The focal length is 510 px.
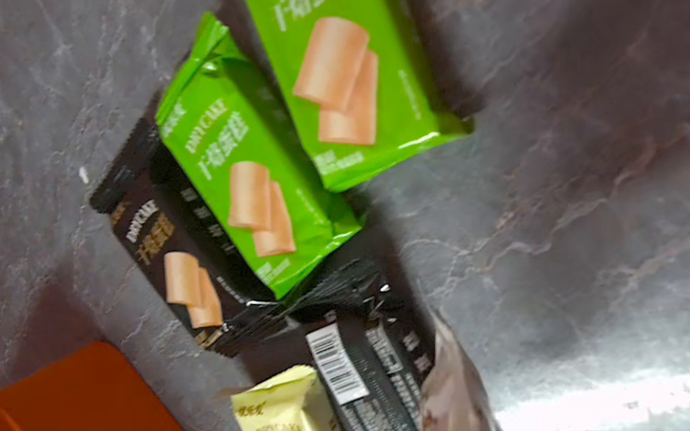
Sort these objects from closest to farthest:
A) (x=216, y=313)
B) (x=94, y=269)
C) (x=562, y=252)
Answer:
(x=562, y=252) → (x=216, y=313) → (x=94, y=269)

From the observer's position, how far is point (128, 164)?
0.23 metres

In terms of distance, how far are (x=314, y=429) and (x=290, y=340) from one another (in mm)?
35

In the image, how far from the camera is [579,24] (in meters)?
0.12

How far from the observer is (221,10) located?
0.618 feet

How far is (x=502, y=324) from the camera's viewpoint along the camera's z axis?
0.507 ft

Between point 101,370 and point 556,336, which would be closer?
point 556,336

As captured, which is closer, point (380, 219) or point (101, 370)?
point (380, 219)

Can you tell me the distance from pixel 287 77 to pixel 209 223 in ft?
0.24

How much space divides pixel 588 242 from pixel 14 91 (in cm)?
26.8

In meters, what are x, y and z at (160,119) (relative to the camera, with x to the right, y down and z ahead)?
(-0.064, -0.032, 0.210)

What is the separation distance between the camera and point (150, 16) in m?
0.21

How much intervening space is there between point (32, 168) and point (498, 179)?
24.5cm

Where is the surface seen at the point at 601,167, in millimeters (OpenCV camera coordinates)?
(67, -12, 123)

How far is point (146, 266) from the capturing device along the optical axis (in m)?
0.23

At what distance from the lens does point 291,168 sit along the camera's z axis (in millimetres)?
171

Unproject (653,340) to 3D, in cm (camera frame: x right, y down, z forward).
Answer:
(8.5, 3.2, 12.5)

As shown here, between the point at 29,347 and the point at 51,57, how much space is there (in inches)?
7.72

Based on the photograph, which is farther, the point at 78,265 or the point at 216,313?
the point at 78,265

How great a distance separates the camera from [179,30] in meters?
0.20

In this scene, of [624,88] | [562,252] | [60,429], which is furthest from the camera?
[60,429]

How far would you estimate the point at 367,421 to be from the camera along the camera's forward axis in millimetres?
183

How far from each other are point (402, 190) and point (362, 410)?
7.6 centimetres
